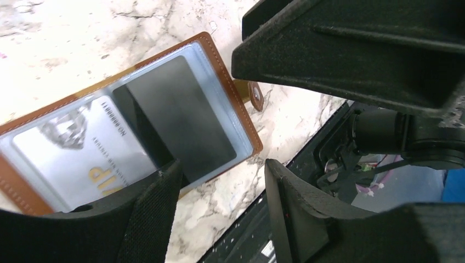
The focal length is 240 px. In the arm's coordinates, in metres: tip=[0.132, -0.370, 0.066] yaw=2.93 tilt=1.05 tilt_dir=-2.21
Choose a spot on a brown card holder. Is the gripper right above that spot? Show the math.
Brown card holder: pixel (15, 186)
Going straight down, the gripper lands at: (196, 160)
Offset right in the image ≈ -0.103 m
Offset up in the image ≈ -0.010 m
Image right, in the arm's axes = (cos(yaw), sin(yaw)) = (cos(2.93), sin(2.93)) = (-0.978, 0.210)
Image up, in the arm's axes = (-sin(yaw), cos(yaw)) = (-0.210, -0.978)
Move = offset right · image right + offset up · image up = -0.103 · (-0.978, 0.210) + (-0.010) · (-0.210, -0.978) = (0.103, -0.012) m
Target = tip + move = (0.132, -0.370) + (0.103, -0.012) = (0.235, -0.382) m
Distance to move = √(0.103² + (-0.012)²) = 0.104 m
Lined up (within 0.02 m)? 0.104 ≥ 0.02, so no
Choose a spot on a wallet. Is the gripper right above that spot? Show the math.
Wallet: pixel (162, 113)
Going straight down, the gripper lands at: (196, 160)
Offset right in the image ≈ -0.026 m
Offset up in the image ≈ 0.034 m
Image right, in the arm's axes = (cos(yaw), sin(yaw)) = (cos(2.93), sin(2.93)) = (-0.978, 0.210)
Image up, in the arm's axes = (-sin(yaw), cos(yaw)) = (-0.210, -0.978)
Move = offset right · image right + offset up · image up = -0.026 · (-0.978, 0.210) + 0.034 · (-0.210, -0.978) = (0.018, -0.039) m
Target = tip + move = (0.132, -0.370) + (0.018, -0.039) = (0.150, -0.409) m
Distance to move = √(0.018² + (-0.039)²) = 0.043 m
Lined up (within 0.02 m)? 0.043 ≥ 0.02, so no
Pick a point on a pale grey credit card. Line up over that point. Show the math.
Pale grey credit card: pixel (81, 149)
Going straight down, the gripper lands at: (196, 160)
Offset right in the image ≈ -0.074 m
Offset up in the image ≈ 0.010 m
Image right, in the arm's axes = (cos(yaw), sin(yaw)) = (cos(2.93), sin(2.93)) = (-0.978, 0.210)
Image up, in the arm's axes = (-sin(yaw), cos(yaw)) = (-0.210, -0.978)
Move = offset right · image right + offset up · image up = -0.074 · (-0.978, 0.210) + 0.010 · (-0.210, -0.978) = (0.070, -0.025) m
Target = tip + move = (0.132, -0.370) + (0.070, -0.025) = (0.202, -0.395) m
Distance to move = √(0.070² + (-0.025)²) = 0.074 m
Already lined up (within 0.02 m)? 0.074 ≥ 0.02, so no
